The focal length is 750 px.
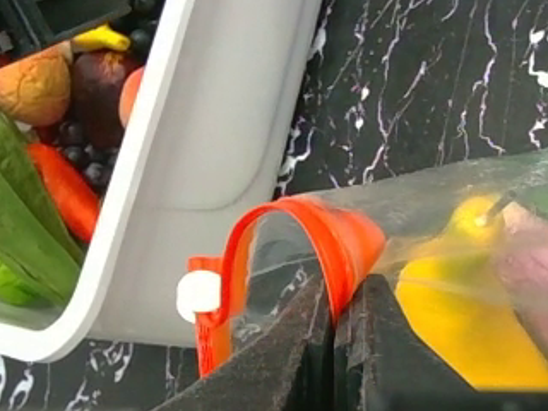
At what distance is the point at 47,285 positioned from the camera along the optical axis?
576 millimetres

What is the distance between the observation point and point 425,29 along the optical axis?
48.8cm

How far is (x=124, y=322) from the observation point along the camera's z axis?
42.1 centimetres

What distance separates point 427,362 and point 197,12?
0.37 metres

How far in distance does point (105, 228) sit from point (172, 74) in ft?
0.30

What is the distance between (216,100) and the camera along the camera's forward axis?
0.46m

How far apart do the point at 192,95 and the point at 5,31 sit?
0.330 ft

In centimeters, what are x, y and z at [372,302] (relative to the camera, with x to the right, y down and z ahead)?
(1.7, 1.7, 12.6)

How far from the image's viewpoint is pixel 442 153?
45.0 cm

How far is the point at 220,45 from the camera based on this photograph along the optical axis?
1.484ft

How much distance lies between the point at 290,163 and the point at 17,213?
196 mm

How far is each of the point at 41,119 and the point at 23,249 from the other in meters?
0.10

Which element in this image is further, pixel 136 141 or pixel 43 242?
pixel 43 242

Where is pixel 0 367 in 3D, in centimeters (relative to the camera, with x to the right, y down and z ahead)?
(-23.5, 14.2, 68.9)

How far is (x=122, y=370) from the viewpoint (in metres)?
0.58

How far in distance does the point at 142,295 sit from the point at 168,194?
0.190 ft

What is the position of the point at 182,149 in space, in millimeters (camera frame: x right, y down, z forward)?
(-50, -32, 436)

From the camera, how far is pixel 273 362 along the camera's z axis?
0.328ft

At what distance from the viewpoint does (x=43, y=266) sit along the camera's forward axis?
0.57m
